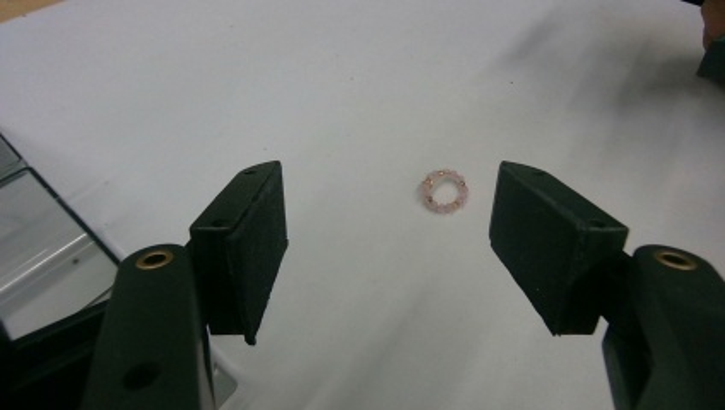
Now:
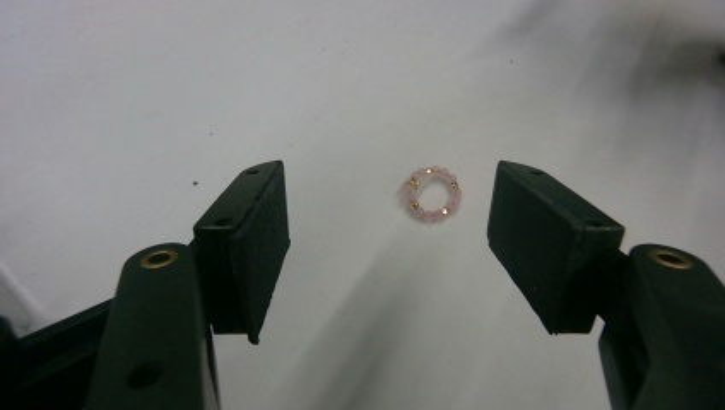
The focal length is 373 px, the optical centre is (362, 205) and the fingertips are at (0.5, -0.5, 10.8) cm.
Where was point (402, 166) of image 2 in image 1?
[418, 170]
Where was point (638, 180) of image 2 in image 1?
[626, 178]
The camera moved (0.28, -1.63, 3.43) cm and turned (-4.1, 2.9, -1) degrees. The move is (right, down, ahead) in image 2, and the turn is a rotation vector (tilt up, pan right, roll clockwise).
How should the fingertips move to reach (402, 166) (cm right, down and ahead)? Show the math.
In image 1: (418, 170)
Lens distortion: small
Without the rotation = (418, 170) rotated by (4.1, -2.9, 1) degrees = (400, 144)
Shift in y = 144 − 166 = -22 px
Pixels from centre = 144 − 205 = -61 px
Depth = (focal length × move down − pixels from centre × move ahead) / shift = (373 × (-1.63) − (-61) × 3.43) / (-22) = (-607.99 − (-209.23)) / (-22) = -398.76 / (-22) = 18.1 cm
Right of the camera = (x − centre x) × depth / focal length = (402 − 362) × 18.1 / 373 = 1.9 cm
Down from the camera = (y − centre y) × depth / focal length = (166 − 205) × 18.1 / 373 = -1.9 cm
From the fingertips = (right, down, depth) − fingertips = (1.9, -1.9, 18.1) − (0.5, -0.5, 10.8) = (1.4, -1.4, 7.3) cm
Between the fingers? no
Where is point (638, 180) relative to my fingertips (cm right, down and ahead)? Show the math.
In image 1: (626, 178)
Lens distortion: small
Without the rotation = (626, 178) rotated by (4.1, -2.9, 1) degrees = (601, 157)
Shift in x = 601 − 638 = -37 px
Pixels from centre = 601 − 362 = 239 px
Depth = (focal length × move right − pixels from centre × move ahead) / shift = (373 × 0.28 − 239 × 3.43) / (-37) = (104.44 − 819.77) / (-37) = -715.33 / (-37) = 19.3 cm
Right of the camera = (x − centre x) × depth / focal length = (638 − 362) × 19.3 / 373 = 14.3 cm
Down from the camera = (y − centre y) × depth / focal length = (180 − 205) × 19.3 / 373 = -1.3 cm
From the fingertips = (right, down, depth) − fingertips = (14.3, -1.3, 19.3) − (0.5, -0.5, 10.8) = (13.8, -0.8, 8.5) cm
Between the fingers? no
